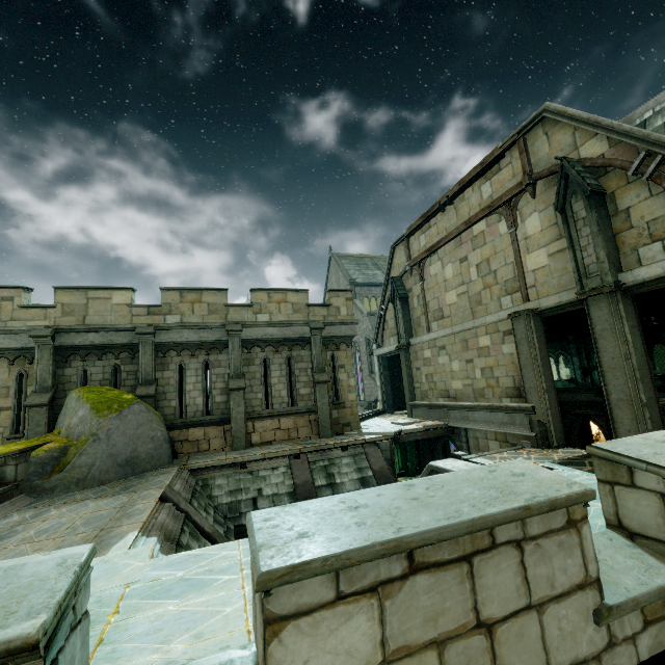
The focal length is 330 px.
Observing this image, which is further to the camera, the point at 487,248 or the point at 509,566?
the point at 487,248

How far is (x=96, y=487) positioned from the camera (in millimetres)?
9078

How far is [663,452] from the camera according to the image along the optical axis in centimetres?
316

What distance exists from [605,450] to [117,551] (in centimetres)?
647

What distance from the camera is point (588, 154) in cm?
948

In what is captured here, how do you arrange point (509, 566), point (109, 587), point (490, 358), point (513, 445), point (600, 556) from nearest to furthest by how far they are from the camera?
point (509, 566) < point (600, 556) < point (109, 587) < point (513, 445) < point (490, 358)

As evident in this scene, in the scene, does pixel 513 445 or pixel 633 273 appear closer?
pixel 633 273

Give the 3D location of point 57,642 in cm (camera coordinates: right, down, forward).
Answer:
(-132, 149, 160)

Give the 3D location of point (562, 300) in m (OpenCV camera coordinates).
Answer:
(6.97, -0.96, 10.06)

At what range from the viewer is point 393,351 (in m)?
20.1

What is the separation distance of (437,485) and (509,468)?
776 millimetres

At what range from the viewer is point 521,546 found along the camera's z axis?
90.4 inches

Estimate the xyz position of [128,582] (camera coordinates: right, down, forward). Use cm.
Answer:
(-246, 301, 401)

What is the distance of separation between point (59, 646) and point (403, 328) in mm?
17572

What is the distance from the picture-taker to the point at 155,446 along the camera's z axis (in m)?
10.9

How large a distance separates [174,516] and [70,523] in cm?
183

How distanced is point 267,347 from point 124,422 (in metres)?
5.85

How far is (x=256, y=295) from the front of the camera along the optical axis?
14.5 metres

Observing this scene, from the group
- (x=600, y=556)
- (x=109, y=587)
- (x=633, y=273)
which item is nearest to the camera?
(x=600, y=556)

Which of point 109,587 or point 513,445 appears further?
point 513,445

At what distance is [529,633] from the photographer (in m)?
2.19

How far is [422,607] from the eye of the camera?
6.57 ft

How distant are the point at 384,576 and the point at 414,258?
1711 centimetres
